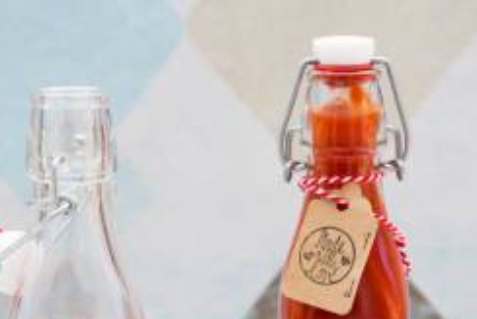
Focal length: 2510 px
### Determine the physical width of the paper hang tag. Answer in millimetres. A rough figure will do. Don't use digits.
thirty-two millimetres

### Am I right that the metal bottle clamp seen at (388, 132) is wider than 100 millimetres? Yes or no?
no

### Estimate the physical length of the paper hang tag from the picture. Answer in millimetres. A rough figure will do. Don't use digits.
fifty-four millimetres

